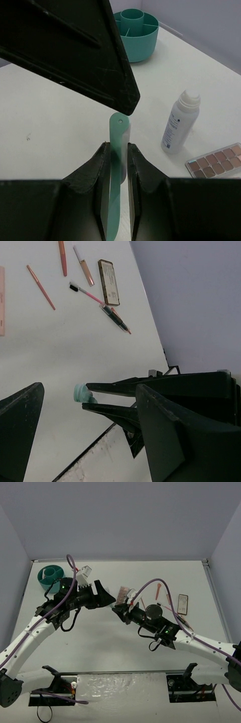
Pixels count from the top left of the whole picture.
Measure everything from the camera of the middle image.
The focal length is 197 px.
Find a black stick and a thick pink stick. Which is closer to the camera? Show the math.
Black stick: at (116, 319), depth ≈ 56.2 cm
Thick pink stick: at (0, 301), depth ≈ 35.2 cm
Depths: 35.2 < 56.2
Answer: thick pink stick
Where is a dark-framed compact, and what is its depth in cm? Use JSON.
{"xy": [109, 275], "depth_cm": 56.0}
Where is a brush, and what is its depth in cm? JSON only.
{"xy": [95, 299], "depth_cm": 52.5}
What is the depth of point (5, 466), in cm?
9.0
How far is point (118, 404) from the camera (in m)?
0.541
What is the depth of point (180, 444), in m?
0.072
